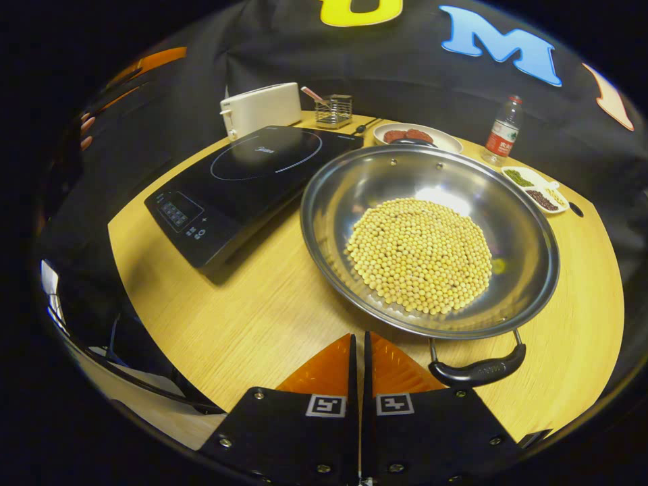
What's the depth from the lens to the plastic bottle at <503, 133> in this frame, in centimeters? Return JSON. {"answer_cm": 29.0}
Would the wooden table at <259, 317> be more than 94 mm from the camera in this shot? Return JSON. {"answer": true}
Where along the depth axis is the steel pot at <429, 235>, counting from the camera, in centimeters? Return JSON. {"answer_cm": 23.0}
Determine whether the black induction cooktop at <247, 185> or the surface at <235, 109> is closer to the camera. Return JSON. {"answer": "black induction cooktop at <247, 185>"}
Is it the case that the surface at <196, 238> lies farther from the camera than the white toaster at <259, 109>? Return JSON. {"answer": false}
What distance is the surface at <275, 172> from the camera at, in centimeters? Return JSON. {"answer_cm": 27.4}
